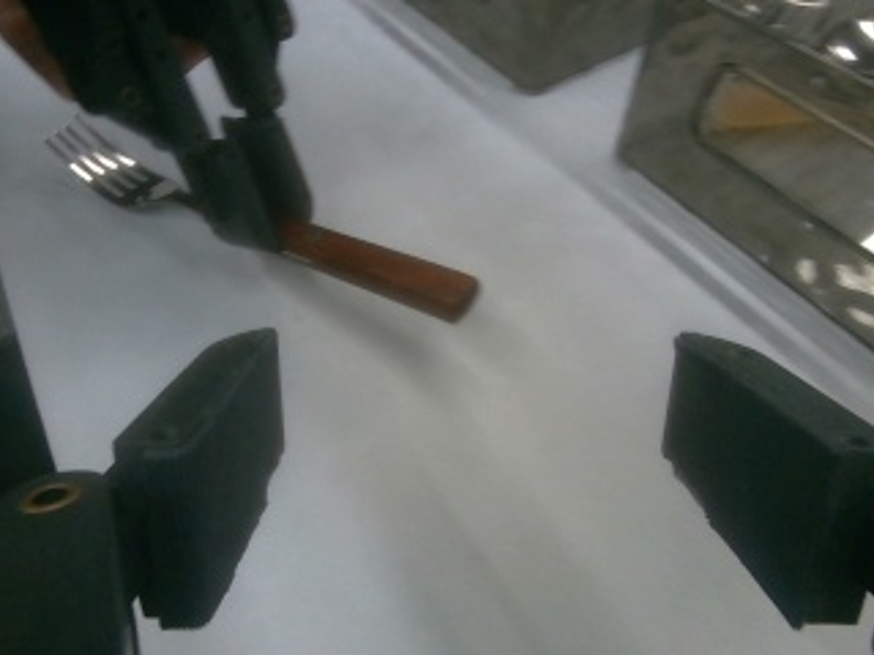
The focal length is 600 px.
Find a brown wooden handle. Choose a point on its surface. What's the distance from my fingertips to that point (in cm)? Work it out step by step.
Where the fingertips would meet: pixel (466, 373), depth ≈ 11.2 cm
Brown wooden handle: pixel (430, 287), depth ≈ 18.5 cm
Ahead = object depth - fingertip depth = 18.5 - 11.2 = 7.3 cm
Right of the fingertips ≈ -0.5 cm
Down from the fingertips ≈ -2.1 cm
Straight-line distance = √(ahead² + right² + down²) = √(7.3² + (-0.5)² + (-2.1)²) = 7.6 cm
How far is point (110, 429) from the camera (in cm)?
19.0
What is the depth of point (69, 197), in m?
0.251
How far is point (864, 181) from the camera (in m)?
0.232
